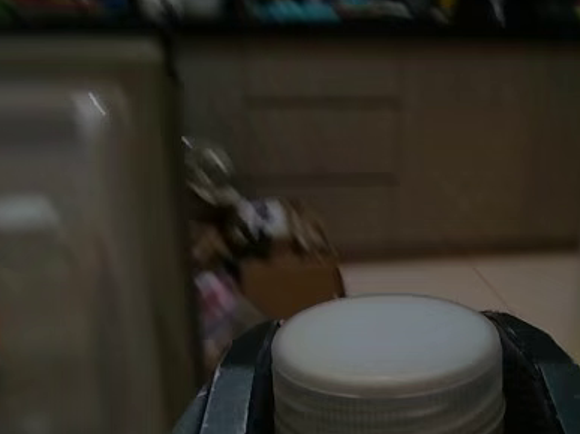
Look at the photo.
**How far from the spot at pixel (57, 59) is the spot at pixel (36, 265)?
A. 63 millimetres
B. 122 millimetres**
B. 122 millimetres

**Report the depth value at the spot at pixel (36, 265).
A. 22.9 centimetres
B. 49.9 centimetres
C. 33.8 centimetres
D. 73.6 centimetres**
C. 33.8 centimetres

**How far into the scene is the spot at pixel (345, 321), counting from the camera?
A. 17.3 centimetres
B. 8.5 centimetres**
B. 8.5 centimetres

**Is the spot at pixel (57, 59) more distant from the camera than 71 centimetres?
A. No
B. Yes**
A. No

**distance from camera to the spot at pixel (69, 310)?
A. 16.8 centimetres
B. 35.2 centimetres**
B. 35.2 centimetres

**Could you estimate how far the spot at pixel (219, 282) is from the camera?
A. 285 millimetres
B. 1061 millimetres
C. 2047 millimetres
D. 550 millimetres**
B. 1061 millimetres

